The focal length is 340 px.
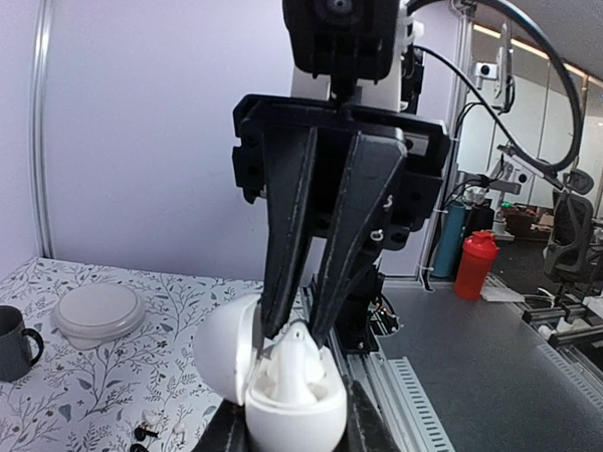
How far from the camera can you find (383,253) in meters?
0.87

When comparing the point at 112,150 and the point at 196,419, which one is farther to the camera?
the point at 112,150

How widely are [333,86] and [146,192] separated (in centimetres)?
71.4

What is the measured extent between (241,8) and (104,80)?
35.6 centimetres

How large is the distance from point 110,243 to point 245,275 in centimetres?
36.1

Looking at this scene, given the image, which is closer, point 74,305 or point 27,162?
point 74,305

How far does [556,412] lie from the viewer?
41.1cm

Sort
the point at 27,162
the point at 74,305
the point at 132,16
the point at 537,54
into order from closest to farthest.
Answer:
the point at 74,305 → the point at 132,16 → the point at 27,162 → the point at 537,54

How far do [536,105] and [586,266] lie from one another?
7.643 feet

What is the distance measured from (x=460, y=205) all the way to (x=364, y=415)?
87.0 centimetres

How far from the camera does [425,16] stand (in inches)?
26.52

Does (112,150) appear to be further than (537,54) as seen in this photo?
No

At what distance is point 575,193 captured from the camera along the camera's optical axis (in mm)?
1912

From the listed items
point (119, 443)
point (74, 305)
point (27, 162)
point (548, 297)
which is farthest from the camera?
point (548, 297)

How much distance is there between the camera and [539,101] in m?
3.32

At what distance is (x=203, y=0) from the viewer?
62.0 cm

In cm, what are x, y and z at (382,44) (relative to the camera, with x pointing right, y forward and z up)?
(2.6, 9.7, 5.8)

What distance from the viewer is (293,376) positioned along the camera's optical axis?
0.236ft

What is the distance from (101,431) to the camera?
33.0 cm

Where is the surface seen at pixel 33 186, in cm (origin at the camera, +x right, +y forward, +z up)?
(-68.4, 68.8, 10.0)

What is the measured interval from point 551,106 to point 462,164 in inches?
155.54

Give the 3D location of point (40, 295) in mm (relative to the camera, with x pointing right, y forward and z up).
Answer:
(-551, 570, -150)

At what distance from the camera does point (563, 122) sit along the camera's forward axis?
3.38 meters
